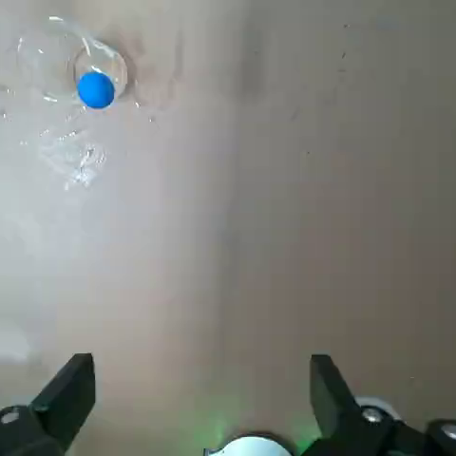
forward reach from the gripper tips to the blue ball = 213 millimeters.
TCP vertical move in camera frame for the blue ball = Up.
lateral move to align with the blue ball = 115 millimeters to the left.
